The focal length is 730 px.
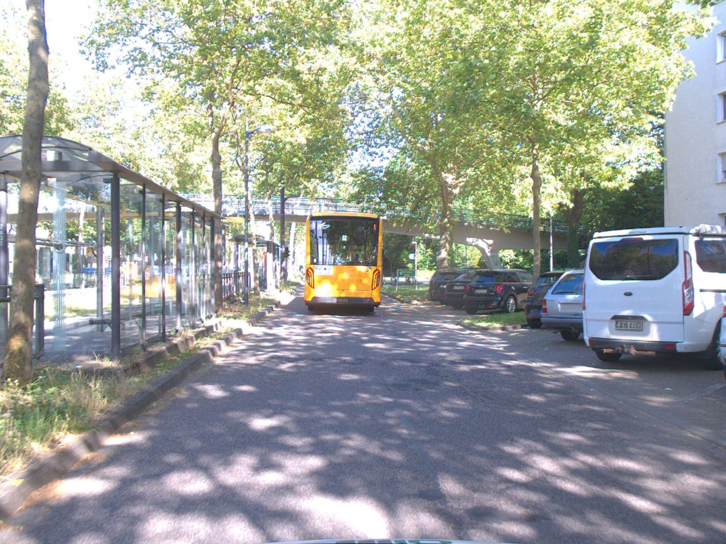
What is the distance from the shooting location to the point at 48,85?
23.8ft

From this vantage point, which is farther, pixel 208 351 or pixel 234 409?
pixel 208 351

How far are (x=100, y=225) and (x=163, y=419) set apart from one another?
22.4 ft

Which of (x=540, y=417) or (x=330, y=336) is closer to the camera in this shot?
(x=540, y=417)

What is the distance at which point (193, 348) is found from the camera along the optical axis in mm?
12618

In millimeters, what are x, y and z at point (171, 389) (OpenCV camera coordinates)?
(-2361, 1382, 9013)

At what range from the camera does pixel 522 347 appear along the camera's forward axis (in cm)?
1451

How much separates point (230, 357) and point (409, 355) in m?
3.22

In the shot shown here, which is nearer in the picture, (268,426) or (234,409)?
(268,426)

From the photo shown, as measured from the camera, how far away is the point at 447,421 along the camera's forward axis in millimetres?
7548

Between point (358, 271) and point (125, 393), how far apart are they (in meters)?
16.0

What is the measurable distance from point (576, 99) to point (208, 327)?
43.4 feet

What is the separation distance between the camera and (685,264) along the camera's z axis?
34.7 feet

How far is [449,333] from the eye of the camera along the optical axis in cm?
1813

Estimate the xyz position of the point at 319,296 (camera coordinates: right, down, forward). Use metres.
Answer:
(-1.39, 0.75, 23.42)

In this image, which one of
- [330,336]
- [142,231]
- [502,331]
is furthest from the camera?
[502,331]

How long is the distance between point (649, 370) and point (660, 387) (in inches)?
70.8

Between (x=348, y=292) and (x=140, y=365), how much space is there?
557 inches

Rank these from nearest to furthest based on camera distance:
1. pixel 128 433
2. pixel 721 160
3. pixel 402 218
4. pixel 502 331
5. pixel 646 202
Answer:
pixel 128 433 → pixel 502 331 → pixel 721 160 → pixel 402 218 → pixel 646 202

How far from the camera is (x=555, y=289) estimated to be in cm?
1503

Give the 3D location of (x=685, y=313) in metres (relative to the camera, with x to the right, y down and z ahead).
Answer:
(4.63, 0.56, 10.57)

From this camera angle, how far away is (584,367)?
37.9 feet

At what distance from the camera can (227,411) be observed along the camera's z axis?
794cm
